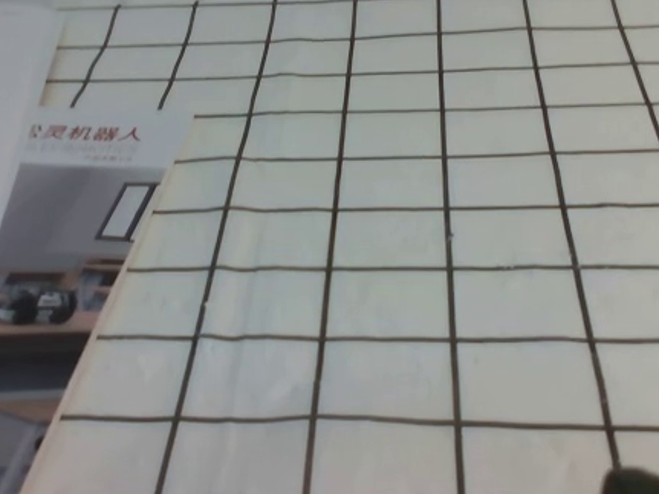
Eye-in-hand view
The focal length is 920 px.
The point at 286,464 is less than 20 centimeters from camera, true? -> no
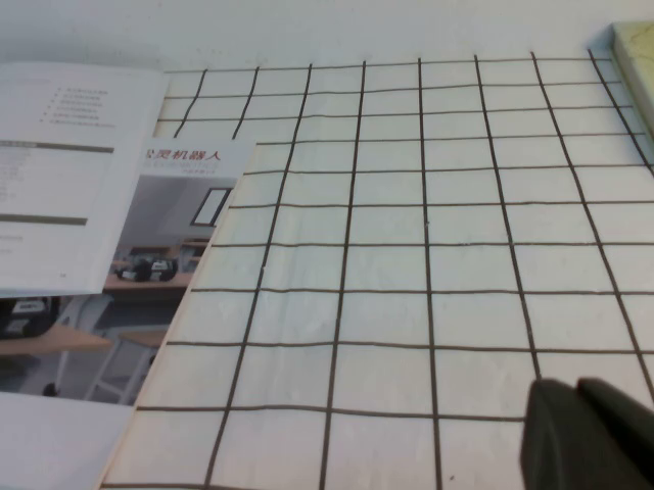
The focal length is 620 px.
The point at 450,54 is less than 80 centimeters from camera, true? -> yes
